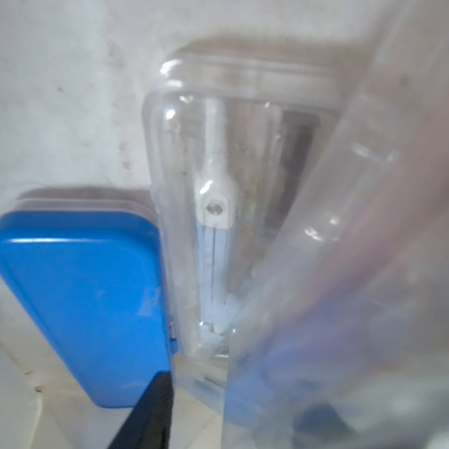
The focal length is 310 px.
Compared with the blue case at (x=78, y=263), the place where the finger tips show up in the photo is lower.
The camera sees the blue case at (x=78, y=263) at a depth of 10 centimeters.
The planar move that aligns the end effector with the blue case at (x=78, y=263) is 5 centimeters to the left and 3 centimeters up.
